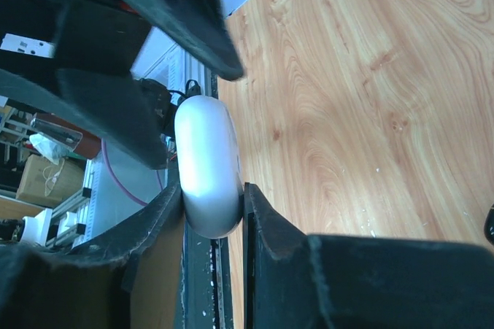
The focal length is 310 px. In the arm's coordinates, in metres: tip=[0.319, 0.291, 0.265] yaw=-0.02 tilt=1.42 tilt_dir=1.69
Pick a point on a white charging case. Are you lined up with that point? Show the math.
White charging case: at (206, 146)
Spot straight below the gripper: (389, 256)
Offset right in the picture ≈ 0.019 m, after correcting for the viewing angle (in raw pixels, the point is left of the landing spot)
Offset up in the picture ≈ 0.008 m
Picture right, in the arm's axes = (cos(yaw), sin(yaw)) = (cos(-0.02), sin(-0.02)) = (1.000, -0.020)
Picture up, in the arm's axes = (-sin(yaw), cos(yaw)) = (0.020, 1.000)
Move = offset right · picture right + offset up · picture up = 0.019 · (1.000, -0.020) + 0.008 · (0.020, 1.000) = (0.019, 0.008) m
Goal = tip + move = (0.319, 0.291) + (0.019, 0.008) = (0.338, 0.299) m
Length of the move = √(0.019² + 0.008²) = 0.021 m
Lined up (within 0.02 m)? 0.021 ≥ 0.02, so no
